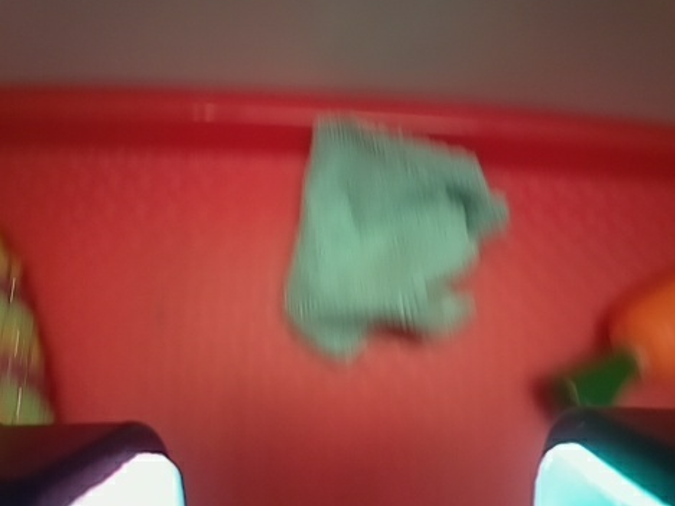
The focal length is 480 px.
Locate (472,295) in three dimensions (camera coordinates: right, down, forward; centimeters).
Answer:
(5.0, 1.6, 17.5)

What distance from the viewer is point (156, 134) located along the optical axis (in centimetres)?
18.0

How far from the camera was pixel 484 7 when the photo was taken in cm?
14.5

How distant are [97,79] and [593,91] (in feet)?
0.605

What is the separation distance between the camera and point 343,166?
0.525ft

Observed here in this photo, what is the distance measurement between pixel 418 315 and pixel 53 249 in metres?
0.133

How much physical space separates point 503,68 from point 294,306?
0.363 ft

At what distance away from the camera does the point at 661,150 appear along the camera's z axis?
182 millimetres

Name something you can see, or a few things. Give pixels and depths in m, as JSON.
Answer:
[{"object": "blue cloth", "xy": [386, 237], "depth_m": 0.154}]

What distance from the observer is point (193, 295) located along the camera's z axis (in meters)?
0.170

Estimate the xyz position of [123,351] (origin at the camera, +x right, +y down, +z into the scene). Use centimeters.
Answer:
(-7.5, 3.4, 16.4)

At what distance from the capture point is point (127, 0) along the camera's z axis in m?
0.147

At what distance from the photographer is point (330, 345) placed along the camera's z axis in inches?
6.38

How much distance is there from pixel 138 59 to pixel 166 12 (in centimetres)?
2.5

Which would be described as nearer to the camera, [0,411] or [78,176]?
[0,411]

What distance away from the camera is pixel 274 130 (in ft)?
0.587
